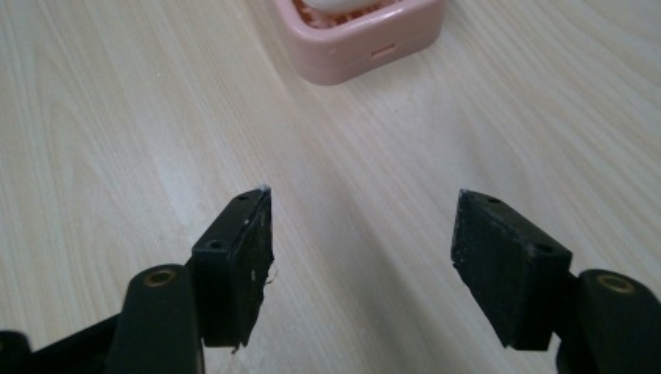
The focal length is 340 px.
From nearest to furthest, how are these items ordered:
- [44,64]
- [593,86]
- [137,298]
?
1. [137,298]
2. [593,86]
3. [44,64]

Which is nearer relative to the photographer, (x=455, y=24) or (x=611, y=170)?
(x=611, y=170)

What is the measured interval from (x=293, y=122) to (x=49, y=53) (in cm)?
16.1

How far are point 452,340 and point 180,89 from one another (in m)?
0.190

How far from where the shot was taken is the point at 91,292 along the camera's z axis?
0.165 meters

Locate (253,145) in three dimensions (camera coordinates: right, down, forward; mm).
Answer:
(-40, -22, 178)

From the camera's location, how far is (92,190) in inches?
7.04

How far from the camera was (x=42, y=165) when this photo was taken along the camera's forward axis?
18.5 cm

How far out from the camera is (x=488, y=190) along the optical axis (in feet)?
0.534

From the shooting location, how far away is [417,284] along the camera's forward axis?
154 millimetres

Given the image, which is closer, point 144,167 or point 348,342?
point 348,342

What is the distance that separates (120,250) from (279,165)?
9.0cm

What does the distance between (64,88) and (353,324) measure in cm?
21.0

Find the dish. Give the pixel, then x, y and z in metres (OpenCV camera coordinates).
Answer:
(359, 42), at (0.014, -0.068, 0.159)

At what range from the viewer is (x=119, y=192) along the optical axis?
17.7cm

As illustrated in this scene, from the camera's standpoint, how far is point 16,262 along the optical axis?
0.171 metres

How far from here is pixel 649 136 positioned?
164 millimetres

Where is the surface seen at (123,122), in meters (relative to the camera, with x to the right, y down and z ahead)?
(-0.115, -0.036, 0.188)
